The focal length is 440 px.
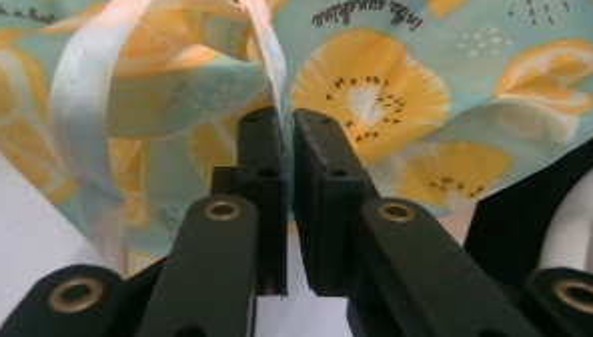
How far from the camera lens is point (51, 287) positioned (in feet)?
0.192

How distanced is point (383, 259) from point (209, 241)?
2.6cm

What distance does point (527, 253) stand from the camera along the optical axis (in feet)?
1.010

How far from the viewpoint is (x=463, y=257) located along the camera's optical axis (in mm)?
65

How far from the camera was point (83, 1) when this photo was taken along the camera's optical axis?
0.139 metres

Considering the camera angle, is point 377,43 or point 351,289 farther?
point 377,43

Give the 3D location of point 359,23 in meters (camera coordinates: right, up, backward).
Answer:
(0.021, 0.049, -0.149)

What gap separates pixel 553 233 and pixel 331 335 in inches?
8.88

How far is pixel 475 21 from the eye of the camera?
0.492 feet

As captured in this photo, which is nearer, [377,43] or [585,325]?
[585,325]

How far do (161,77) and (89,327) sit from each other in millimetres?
70

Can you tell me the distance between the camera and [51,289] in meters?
0.058

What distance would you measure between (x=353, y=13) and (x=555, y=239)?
0.768 feet

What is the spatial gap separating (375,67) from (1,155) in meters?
0.125

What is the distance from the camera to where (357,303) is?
0.080 meters

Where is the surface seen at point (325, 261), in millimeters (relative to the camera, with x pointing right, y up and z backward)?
(5, -18, -86)

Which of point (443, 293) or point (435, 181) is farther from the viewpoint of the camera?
point (435, 181)

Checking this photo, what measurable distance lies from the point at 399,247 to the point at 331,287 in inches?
1.01

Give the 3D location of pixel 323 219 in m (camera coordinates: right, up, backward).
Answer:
(0.005, -0.010, -0.083)

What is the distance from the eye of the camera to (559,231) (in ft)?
0.993

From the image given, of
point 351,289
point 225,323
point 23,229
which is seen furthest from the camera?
point 23,229

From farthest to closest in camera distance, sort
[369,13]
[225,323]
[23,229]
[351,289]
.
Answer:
[369,13] > [23,229] > [351,289] > [225,323]

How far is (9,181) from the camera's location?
0.409 ft
